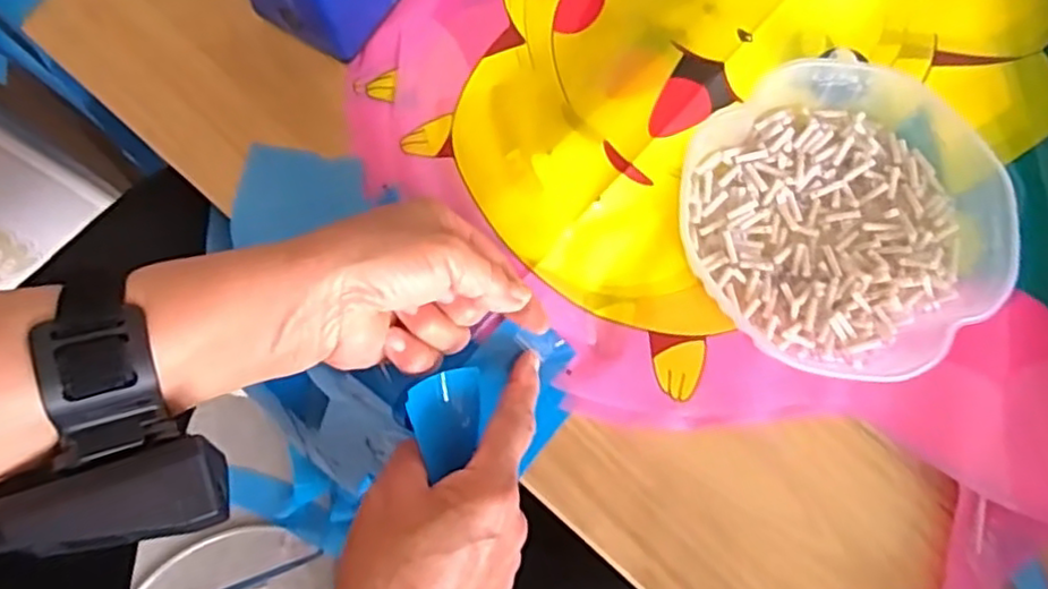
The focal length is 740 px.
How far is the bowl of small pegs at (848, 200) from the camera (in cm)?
37.9
